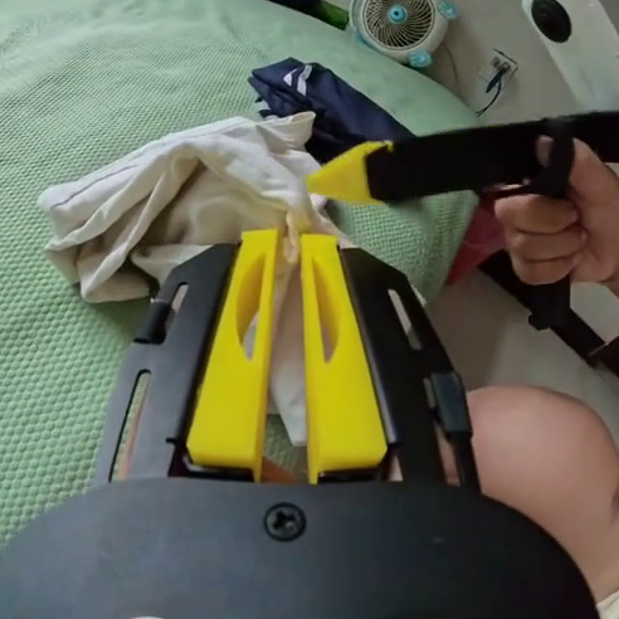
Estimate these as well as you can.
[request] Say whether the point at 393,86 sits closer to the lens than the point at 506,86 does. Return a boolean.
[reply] true
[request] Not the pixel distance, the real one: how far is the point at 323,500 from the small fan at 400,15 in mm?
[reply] 1268
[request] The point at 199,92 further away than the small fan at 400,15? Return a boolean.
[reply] false
